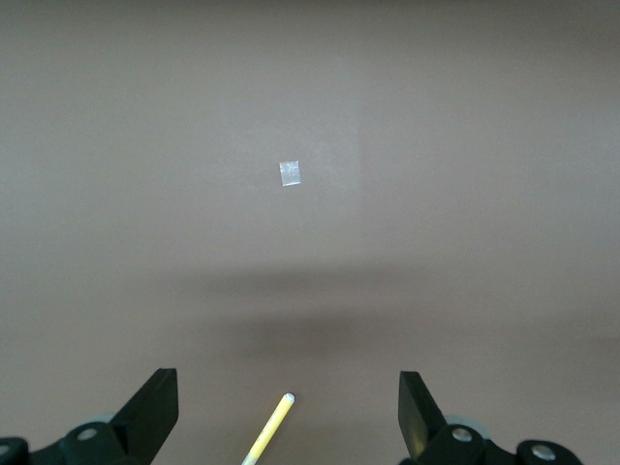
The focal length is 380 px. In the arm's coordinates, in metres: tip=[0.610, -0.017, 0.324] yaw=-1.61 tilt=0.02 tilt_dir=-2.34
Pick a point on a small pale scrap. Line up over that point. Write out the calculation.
Small pale scrap: pixel (289, 169)
Spot straight below the gripper: (301, 258)
Offset right in the picture ≈ -0.014 m
Offset up in the picture ≈ 0.116 m
Picture right, in the arm's axes = (cos(yaw), sin(yaw)) = (cos(-1.61), sin(-1.61)) = (-0.039, -0.999)
Picture up, in the arm's axes = (-sin(yaw), cos(yaw)) = (0.999, -0.039)
Move = offset right × picture right + offset up × picture up = -0.014 × (-0.039, -0.999) + 0.116 × (0.999, -0.039) = (0.116, 0.009) m
Goal = tip + move = (0.610, -0.017) + (0.116, 0.009) = (0.726, -0.008) m
Distance to move = √(0.116² + 0.009²) = 0.116 m
Lined up already (within 0.02 m)? 0.116 ≥ 0.02, so no
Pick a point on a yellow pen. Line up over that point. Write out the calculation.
Yellow pen: pixel (287, 401)
Spot straight below the gripper: (301, 258)
Offset right in the picture ≈ -0.023 m
Offset up in the picture ≈ -0.191 m
Picture right, in the arm's axes = (cos(yaw), sin(yaw)) = (cos(-1.61), sin(-1.61)) = (-0.039, -0.999)
Picture up, in the arm's axes = (-sin(yaw), cos(yaw)) = (0.999, -0.039)
Move = offset right × picture right + offset up × picture up = -0.023 × (-0.039, -0.999) + (-0.191) × (0.999, -0.039) = (-0.190, 0.030) m
Goal = tip + move = (0.610, -0.017) + (-0.190, 0.030) = (0.420, 0.013) m
Distance to move = √((-0.190)² + 0.030²) = 0.192 m
Lined up already (within 0.02 m)? 0.192 ≥ 0.02, so no
